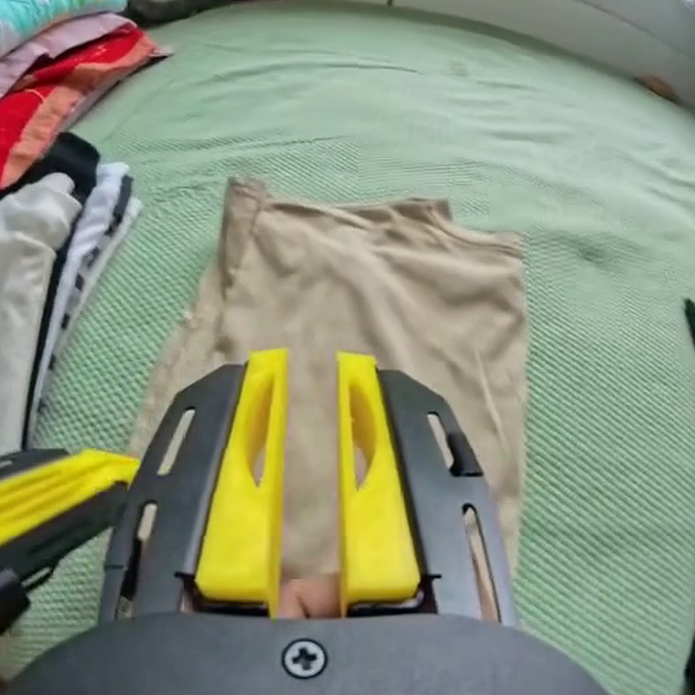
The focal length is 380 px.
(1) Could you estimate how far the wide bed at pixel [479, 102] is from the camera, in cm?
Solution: 70.7 cm
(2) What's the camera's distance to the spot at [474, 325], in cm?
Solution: 36.4 cm
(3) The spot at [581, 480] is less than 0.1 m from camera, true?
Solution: no
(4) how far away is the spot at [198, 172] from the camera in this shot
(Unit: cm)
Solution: 48.8 cm
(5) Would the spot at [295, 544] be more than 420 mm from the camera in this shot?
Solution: no
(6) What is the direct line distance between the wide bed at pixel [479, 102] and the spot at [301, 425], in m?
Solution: 0.785 m
